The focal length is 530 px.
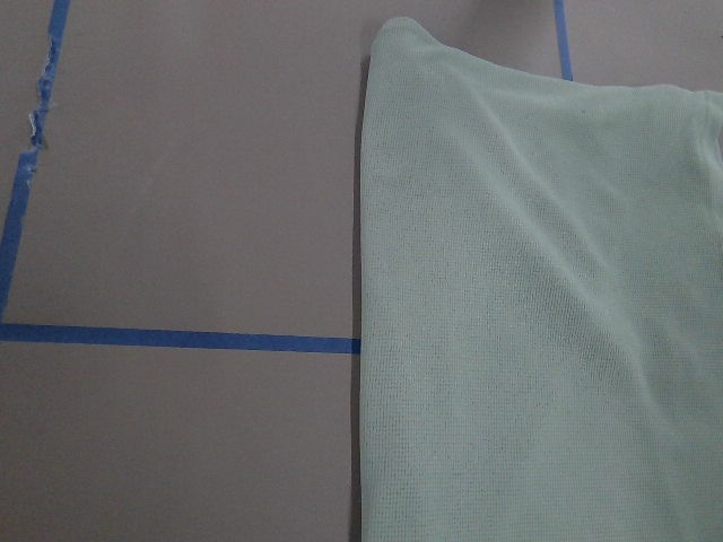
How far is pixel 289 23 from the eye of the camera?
1.315 feet

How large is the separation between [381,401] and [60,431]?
0.599ft

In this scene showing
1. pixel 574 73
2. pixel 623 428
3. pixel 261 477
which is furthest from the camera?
pixel 574 73

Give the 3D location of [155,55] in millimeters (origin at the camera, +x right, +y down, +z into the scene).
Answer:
(-145, -153, 367)

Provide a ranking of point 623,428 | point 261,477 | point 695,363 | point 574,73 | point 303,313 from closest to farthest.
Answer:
point 261,477, point 303,313, point 623,428, point 695,363, point 574,73

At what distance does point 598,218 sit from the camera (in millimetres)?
413

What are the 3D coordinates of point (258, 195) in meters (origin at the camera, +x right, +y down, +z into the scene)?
(-0.070, -0.053, 0.354)

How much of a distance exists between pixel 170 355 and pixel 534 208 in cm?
27.9

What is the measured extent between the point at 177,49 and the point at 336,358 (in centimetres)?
24.5

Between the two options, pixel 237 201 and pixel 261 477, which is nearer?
pixel 261 477

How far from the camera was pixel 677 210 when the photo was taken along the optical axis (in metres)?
0.435

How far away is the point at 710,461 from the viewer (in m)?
0.372

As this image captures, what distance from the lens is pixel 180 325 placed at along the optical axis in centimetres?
31.9

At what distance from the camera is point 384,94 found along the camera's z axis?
401mm

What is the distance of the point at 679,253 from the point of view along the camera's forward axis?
16.56 inches

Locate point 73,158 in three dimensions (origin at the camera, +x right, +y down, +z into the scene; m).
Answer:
(-0.183, -0.073, 0.333)

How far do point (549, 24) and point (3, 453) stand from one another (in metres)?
0.512

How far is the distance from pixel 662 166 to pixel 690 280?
10.2 cm

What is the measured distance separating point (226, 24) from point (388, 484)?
0.340 m

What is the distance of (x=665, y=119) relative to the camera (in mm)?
463

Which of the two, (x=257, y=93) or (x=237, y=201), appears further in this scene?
(x=257, y=93)

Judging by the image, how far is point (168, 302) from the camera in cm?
32.1

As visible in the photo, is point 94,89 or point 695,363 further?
point 695,363
